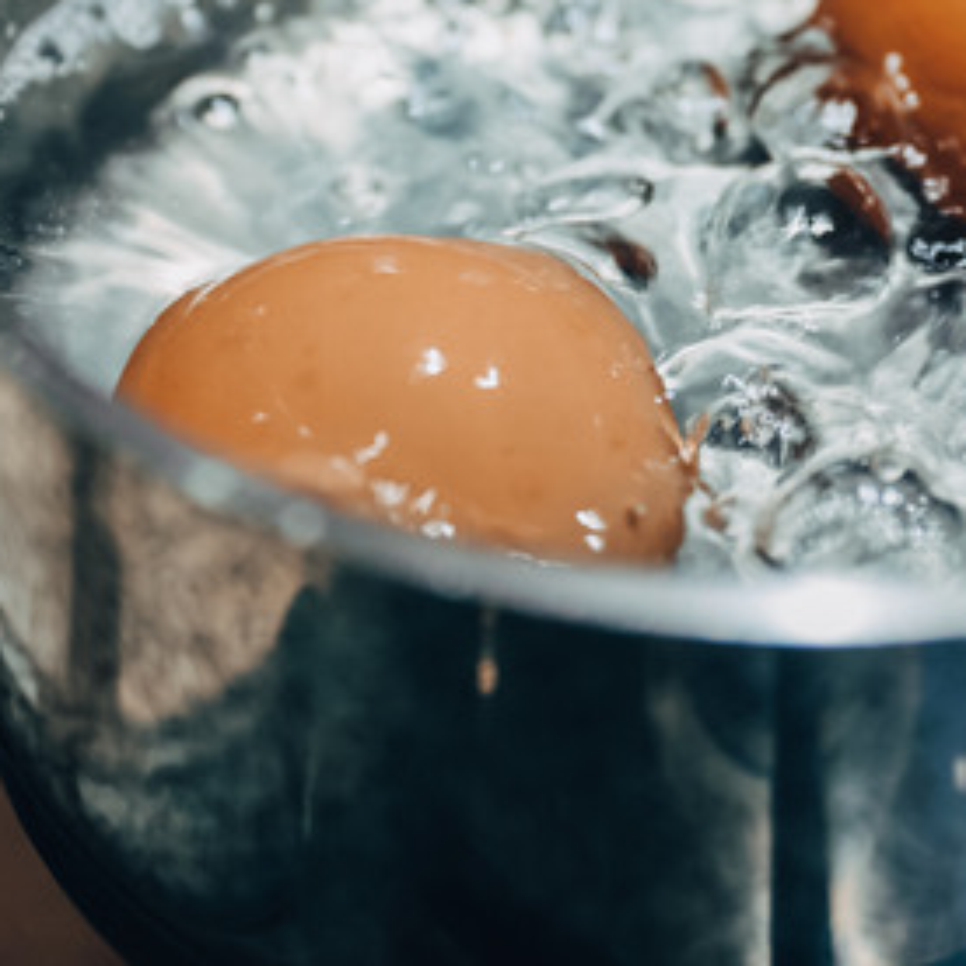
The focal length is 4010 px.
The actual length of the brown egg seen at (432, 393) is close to two inches.
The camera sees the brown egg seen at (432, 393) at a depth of fourteen inches.
